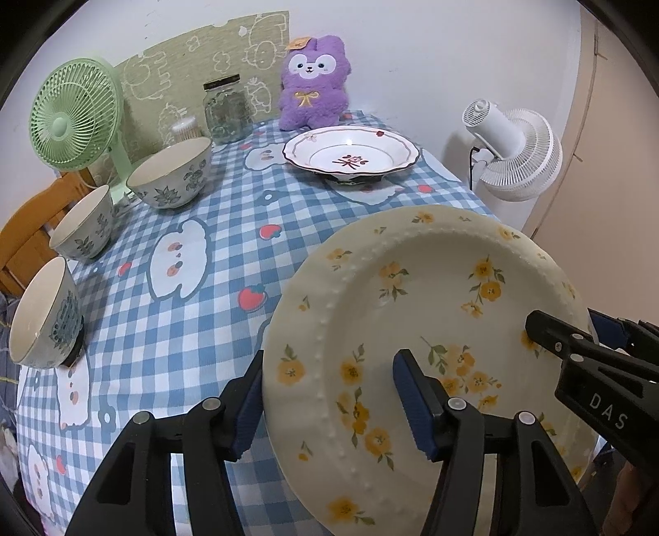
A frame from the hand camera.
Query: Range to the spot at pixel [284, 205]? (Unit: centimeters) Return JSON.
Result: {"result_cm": 26.3}
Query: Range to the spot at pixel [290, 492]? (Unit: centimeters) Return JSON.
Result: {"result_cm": 11.1}
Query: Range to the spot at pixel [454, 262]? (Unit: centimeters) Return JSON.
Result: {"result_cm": 14.7}
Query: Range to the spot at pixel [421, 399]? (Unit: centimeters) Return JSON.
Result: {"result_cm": 8.0}
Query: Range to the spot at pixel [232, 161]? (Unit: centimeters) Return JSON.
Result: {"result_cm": 35.4}
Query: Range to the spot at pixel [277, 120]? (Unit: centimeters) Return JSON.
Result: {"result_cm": 46.3}
